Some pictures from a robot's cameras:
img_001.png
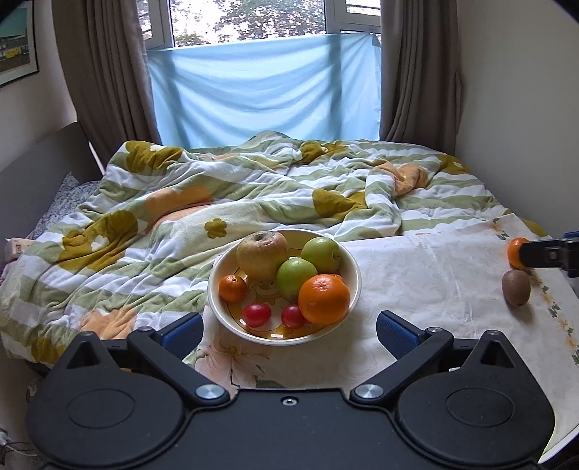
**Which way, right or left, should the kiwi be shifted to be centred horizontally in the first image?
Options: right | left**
left

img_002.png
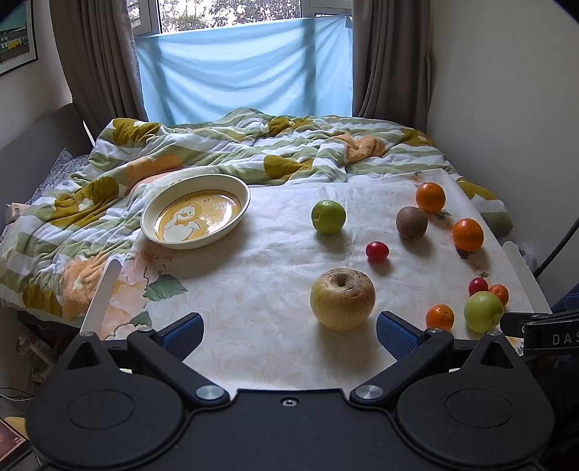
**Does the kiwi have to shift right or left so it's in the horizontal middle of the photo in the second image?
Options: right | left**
left

